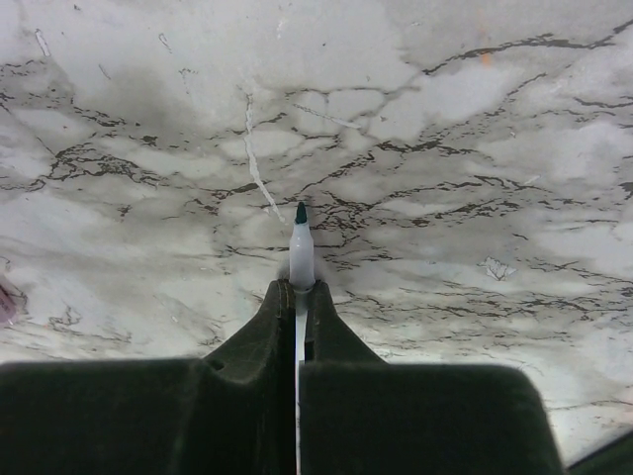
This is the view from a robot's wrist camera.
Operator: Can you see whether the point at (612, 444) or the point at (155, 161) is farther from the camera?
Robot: point at (612, 444)
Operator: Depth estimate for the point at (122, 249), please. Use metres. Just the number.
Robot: 0.155
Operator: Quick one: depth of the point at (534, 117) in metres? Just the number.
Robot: 0.092
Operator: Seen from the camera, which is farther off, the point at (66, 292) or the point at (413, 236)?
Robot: point at (66, 292)
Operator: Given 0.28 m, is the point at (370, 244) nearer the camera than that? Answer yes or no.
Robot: yes
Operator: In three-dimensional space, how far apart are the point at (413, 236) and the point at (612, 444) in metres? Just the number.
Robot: 0.170
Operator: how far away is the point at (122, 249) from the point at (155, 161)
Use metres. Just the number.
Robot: 0.053
